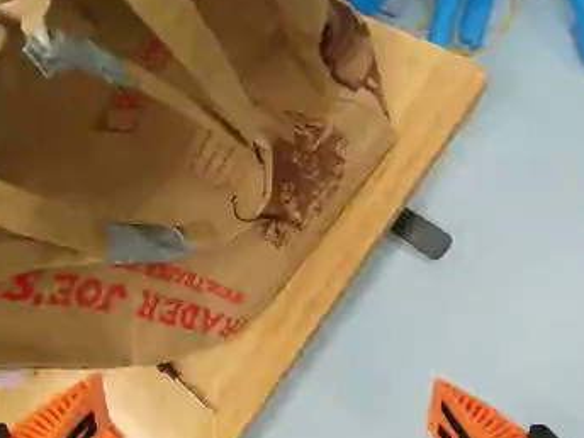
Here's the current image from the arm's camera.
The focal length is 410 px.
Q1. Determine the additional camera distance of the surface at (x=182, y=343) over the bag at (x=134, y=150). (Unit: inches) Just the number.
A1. 3.6

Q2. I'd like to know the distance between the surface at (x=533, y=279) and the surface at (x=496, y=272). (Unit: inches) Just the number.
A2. 3.0

